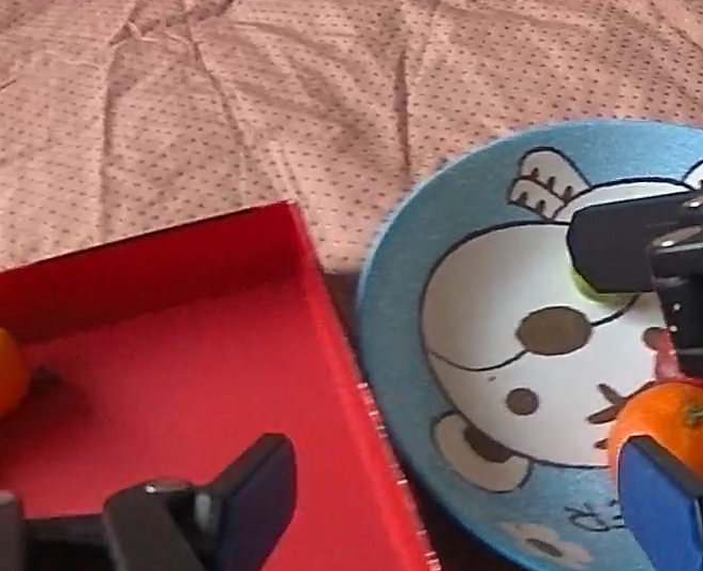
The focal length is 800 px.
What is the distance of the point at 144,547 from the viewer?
8.7 cm

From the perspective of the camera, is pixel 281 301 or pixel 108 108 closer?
pixel 281 301

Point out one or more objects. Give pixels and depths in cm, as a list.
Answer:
- shallow red rectangular tray (189, 414): 25.5 cm

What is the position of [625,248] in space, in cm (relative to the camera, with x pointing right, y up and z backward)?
(5.7, 0.8, -16.0)

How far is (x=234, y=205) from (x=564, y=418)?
0.160m

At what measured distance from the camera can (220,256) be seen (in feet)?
0.925

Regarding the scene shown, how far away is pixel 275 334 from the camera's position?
27.4 centimetres

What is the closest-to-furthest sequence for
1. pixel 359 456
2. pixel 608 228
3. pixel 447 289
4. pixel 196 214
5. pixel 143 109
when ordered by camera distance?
pixel 608 228 → pixel 359 456 → pixel 447 289 → pixel 196 214 → pixel 143 109

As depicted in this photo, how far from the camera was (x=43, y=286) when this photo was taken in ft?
0.893

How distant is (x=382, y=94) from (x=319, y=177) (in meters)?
0.066

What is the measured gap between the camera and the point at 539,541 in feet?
0.676

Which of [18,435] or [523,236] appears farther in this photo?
[523,236]

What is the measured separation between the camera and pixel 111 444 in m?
0.249

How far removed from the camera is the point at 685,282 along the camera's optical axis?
9.8 cm

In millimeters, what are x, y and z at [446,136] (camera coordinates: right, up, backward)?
(41, 65, -344)

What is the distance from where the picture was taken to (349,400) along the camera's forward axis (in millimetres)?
251

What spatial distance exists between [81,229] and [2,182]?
6.7 centimetres

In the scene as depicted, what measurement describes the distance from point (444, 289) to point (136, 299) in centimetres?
11.1
